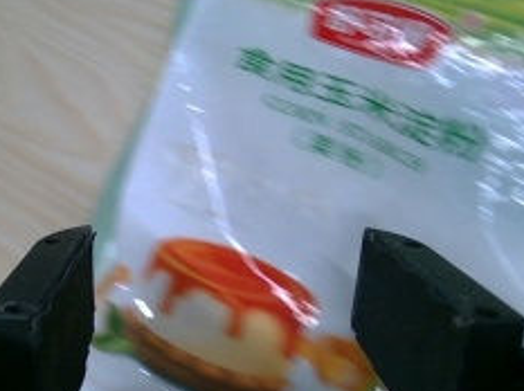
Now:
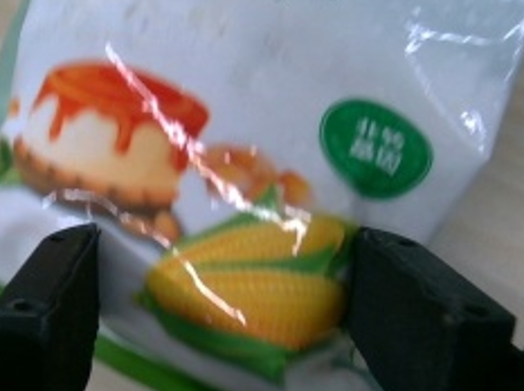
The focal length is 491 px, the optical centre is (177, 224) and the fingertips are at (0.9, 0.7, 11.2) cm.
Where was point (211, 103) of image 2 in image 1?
[314, 283]
